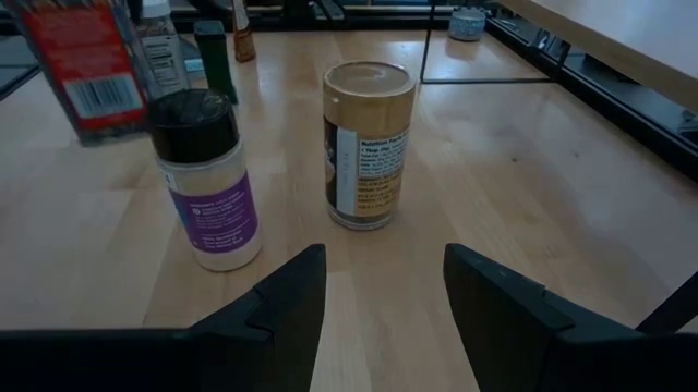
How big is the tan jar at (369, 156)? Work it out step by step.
True span ≈ 12.2 cm
Edges: (369, 61), (369, 230)
Span in pixels = 230 - 61 = 169 px
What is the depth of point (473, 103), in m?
0.450
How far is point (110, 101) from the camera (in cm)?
34.4
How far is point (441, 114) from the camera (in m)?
0.425
